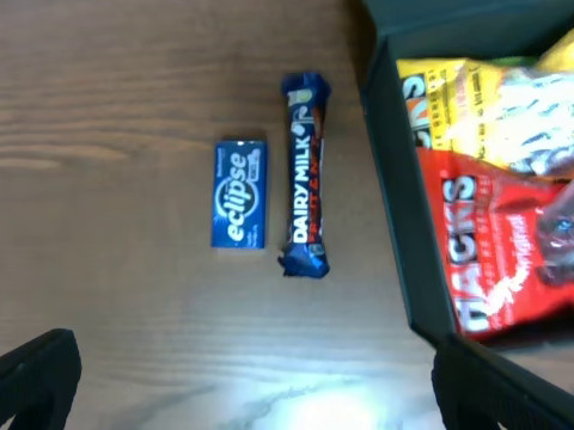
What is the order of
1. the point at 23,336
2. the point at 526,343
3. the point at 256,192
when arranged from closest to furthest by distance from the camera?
the point at 526,343 < the point at 256,192 < the point at 23,336

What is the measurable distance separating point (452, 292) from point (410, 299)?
0.058 meters

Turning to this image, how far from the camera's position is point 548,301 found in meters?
0.222

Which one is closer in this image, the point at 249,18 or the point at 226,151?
the point at 226,151

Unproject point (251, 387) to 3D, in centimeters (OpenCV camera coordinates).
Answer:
(-2.7, 12.9, 28.8)

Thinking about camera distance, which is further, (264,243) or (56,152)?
(56,152)

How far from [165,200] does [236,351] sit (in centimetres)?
12.9

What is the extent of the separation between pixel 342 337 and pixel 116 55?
0.946ft

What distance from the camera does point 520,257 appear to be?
0.213m

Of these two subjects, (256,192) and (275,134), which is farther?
(275,134)

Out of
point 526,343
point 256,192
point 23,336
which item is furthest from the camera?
point 23,336

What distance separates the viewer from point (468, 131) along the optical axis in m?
0.238

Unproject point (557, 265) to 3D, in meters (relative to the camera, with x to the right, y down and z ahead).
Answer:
(0.143, 0.027, 0.219)

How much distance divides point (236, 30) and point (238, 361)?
10.20 inches

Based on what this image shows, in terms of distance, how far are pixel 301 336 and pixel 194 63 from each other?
22.9 cm

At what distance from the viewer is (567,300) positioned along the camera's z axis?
0.225m

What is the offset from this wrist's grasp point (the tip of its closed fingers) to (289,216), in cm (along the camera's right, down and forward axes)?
(1.1, -3.2, 17.6)

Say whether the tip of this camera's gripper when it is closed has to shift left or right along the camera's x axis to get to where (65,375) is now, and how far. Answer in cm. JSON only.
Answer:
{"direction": "left", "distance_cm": 4.3}

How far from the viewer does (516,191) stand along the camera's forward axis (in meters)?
0.227

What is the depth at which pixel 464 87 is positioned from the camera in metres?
0.236

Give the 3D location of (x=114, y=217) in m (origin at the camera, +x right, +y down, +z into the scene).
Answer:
(-0.139, 0.002, 0.300)

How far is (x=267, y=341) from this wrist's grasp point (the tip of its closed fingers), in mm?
204

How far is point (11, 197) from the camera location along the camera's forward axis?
305mm

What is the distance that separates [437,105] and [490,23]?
0.171 ft

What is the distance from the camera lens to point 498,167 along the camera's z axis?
245 mm

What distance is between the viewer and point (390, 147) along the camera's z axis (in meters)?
0.260

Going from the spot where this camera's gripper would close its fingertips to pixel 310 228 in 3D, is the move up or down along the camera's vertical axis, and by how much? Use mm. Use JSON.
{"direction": "up", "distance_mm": 24}
